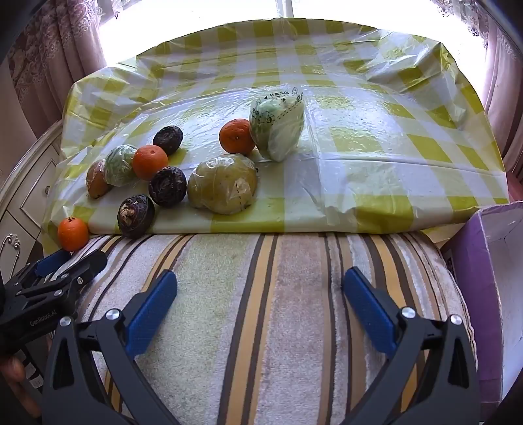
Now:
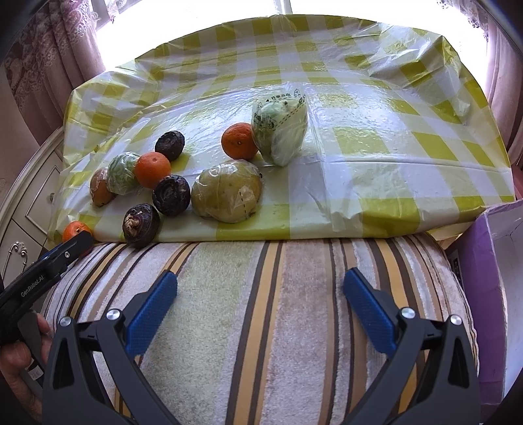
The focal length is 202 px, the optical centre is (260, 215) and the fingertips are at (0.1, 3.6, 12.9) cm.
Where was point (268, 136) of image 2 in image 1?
[265, 131]
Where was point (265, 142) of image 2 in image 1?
[263, 136]
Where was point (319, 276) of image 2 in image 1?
[314, 269]
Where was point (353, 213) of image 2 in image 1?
[347, 208]
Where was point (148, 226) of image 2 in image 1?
[143, 216]
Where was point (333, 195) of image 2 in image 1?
[328, 190]
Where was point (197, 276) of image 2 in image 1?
[191, 269]
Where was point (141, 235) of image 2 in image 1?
[136, 225]
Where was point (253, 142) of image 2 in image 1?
[251, 136]
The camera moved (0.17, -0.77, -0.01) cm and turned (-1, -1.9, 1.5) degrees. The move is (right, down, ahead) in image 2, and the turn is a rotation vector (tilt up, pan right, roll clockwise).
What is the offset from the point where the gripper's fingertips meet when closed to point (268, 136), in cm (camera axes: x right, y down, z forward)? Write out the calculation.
In image 1: (265, 131)
Lens distortion: small
Corrected for the turn = (265, 131) rotated by (1, 1.9, -1.5) degrees = (270, 127)
Disparity in y = 127 - 136 = -9 px, too small to triangulate
Depth by eye ≈ 14.8 cm
Right of the camera ≈ 0.6 cm
Down from the camera ≈ -6.1 cm
Offset = (right, down, depth) - fingertips = (0.6, -6.1, 14.8) - (0.1, 3.6, 12.9) = (0.5, -9.7, 1.9) cm
If I closed now, would that point be between the fingertips? no
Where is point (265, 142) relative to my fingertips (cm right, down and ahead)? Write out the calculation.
In image 1: (263, 136)
Lens distortion: small
Corrected for the turn = (263, 136) rotated by (1, 1.9, -1.5) degrees = (268, 132)
Disparity in y = 132 - 142 = -10 px
Pixels from centre = 132 - 215 = -83 px
Depth = (focal length * move down - pixels from centre * move ahead) / disparity = (202 * (-0.77) - (-83) * (-0.01)) / (-10) = (-155.54 - 0.83) / (-10) = -156.37 / (-10) = 15.6 cm
Right of the camera ≈ 0.4 cm
Down from the camera ≈ -6.0 cm
Offset = (right, down, depth) - fingertips = (0.4, -6.0, 15.6) - (0.1, 3.6, 12.9) = (0.3, -9.6, 2.7) cm
If I closed now, would that point be between the fingertips? no
